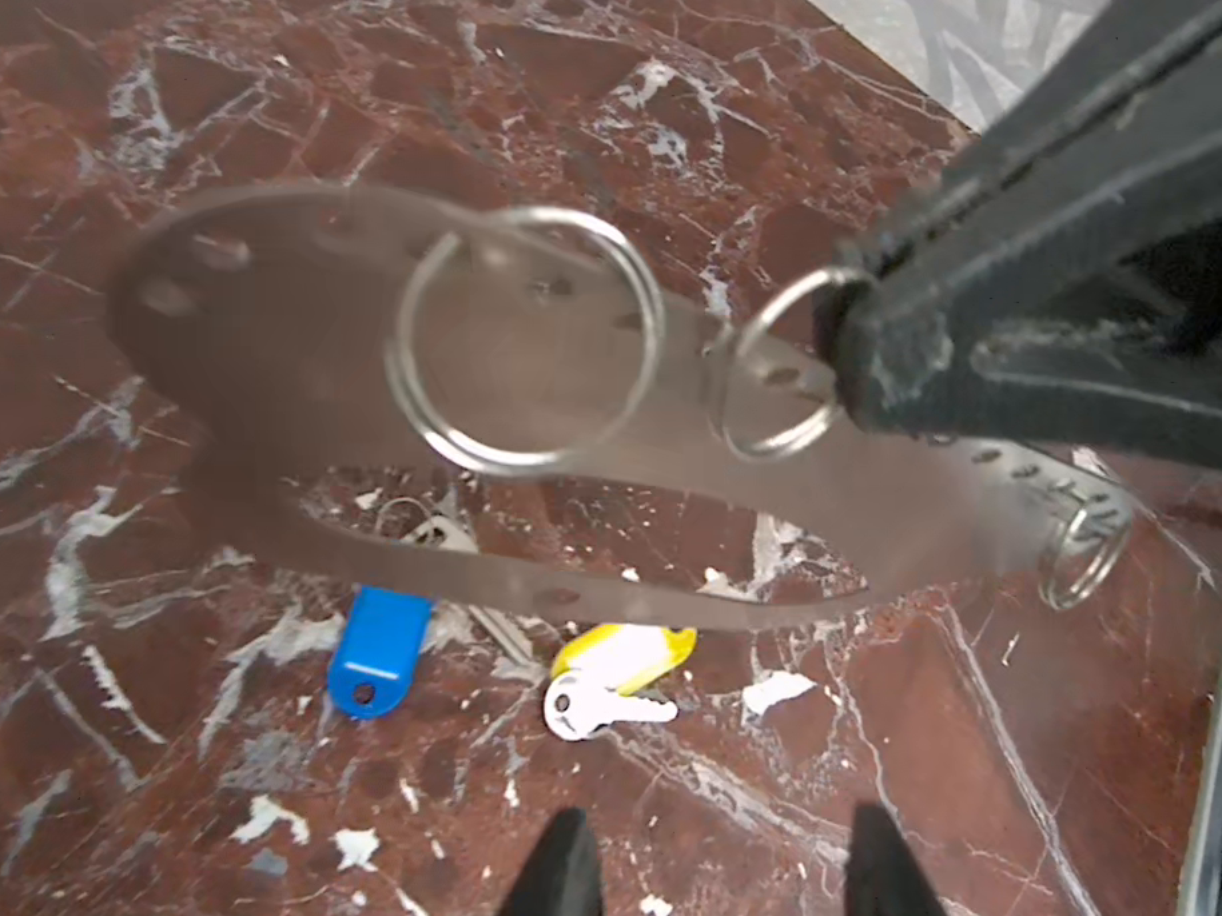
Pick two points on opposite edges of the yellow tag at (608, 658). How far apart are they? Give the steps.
Real size ≈ 3.8 cm
Edges: (557, 654), (678, 664)
Size in pixels = √((678 - 557)² + (664 - 654)²) = 121 px
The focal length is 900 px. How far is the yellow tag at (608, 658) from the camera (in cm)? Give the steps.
Distance = focal length · real size / size in pixels = 900 · 3.8 / 121 = 28.3 cm
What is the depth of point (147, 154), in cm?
33.4
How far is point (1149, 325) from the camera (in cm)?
12.7
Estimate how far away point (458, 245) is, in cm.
7.7
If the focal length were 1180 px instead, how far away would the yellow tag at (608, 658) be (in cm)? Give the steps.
Distance = focal length · real size / size in pixels = 1180 · 3.8 / 121 = 37.1 cm
